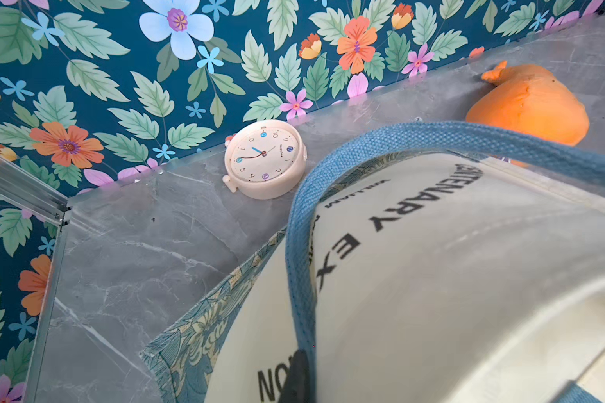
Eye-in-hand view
Input: camera to the clock at 265,152 distance pls
I need it in centimeters. Format: JSON
Output: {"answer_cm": 41.6}
Input: What does the clock at 265,152 measure across? I need it in centimeters. Format: JSON
Output: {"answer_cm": 13.0}
